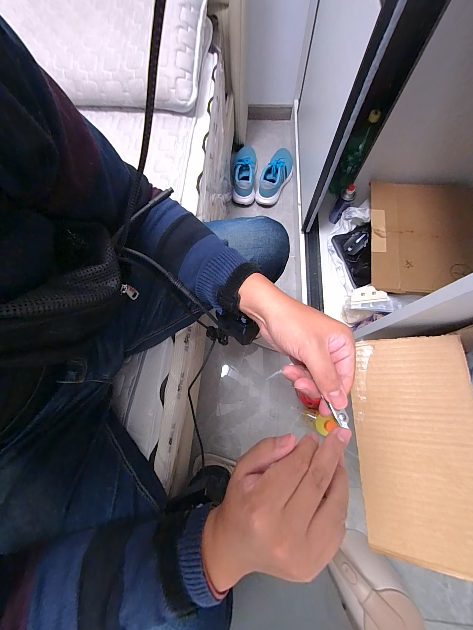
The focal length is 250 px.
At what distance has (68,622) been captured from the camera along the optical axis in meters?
0.227

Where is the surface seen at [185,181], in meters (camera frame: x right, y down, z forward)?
(-0.125, -0.328, 0.607)

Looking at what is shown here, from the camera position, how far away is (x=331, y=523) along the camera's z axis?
20.0cm

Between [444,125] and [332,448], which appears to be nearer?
[332,448]

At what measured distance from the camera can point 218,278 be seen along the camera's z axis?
322mm

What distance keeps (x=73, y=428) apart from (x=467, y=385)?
532 mm

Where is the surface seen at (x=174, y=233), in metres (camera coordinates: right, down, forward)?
(-0.086, -0.113, 0.347)

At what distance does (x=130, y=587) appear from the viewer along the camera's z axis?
0.233m

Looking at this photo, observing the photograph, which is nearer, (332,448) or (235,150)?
(332,448)

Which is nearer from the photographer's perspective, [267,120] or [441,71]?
[441,71]

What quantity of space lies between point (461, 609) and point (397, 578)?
0.642 ft

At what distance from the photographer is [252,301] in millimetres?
304

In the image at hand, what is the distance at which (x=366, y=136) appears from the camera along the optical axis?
0.787m

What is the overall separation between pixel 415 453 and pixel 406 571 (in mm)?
885

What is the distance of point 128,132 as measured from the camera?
2.204 feet

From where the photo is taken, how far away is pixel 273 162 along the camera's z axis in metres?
1.147

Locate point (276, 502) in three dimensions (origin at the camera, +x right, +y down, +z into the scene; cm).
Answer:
(3.2, 15.1, 20.0)

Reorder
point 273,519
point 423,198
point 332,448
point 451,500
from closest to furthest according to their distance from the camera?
1. point 273,519
2. point 332,448
3. point 451,500
4. point 423,198

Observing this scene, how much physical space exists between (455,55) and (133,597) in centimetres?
105.0

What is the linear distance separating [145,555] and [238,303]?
11.06 inches

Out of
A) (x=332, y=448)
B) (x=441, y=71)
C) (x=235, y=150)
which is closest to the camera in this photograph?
(x=332, y=448)

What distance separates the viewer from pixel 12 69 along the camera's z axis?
168 mm

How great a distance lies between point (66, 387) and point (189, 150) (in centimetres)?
61.0
